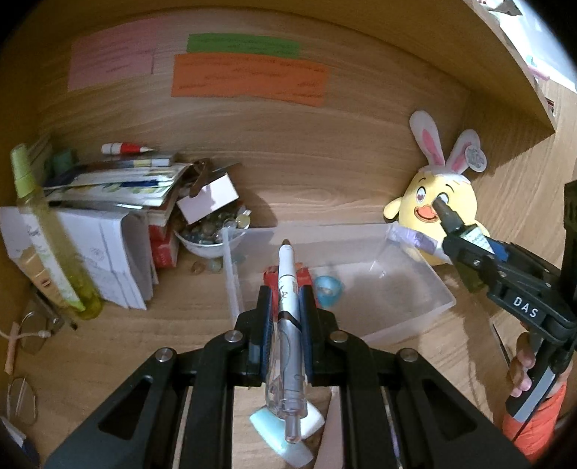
I need the actual distance from the point at (160, 200) to the point at (239, 361), not the on-screen one. Answer in mm. Roughly is fine. Say it as you would aloud.

One hundred seventy-four millimetres.

Find the real distance, not the image one, between the point at (401, 108) and the point at (425, 287). Answer in mm. Roughly is fine. Say it as you would aloud.

Two hundred ninety millimetres.

Work out how far the point at (160, 200) is from the camera's viewpoint. Answer in mm. Roughly is fine. Say it as you would aloud.

One hundred eighty-seven millimetres.

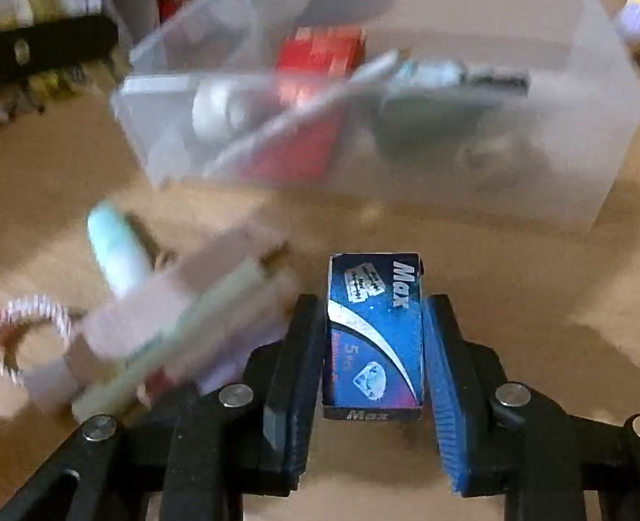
I need the actual distance from the point at (390, 67) to the point at (509, 417), not the on-screen one. Answer in mm. Roughly is fine. Say it as you would aloud.

Two hundred twenty-five millimetres.

Find the real distance, not the image one, between the point at (394, 21) and the point at (292, 86). Answer in mm. Roughly is fine. Say it as you would aloud.

One hundred fifty-nine millimetres.

Work out how far the point at (292, 86) is from the camera's viewpoint. Answer in mm. Roughly is fine. Say it as you would aloud.

One hundred seventy-seven millimetres.

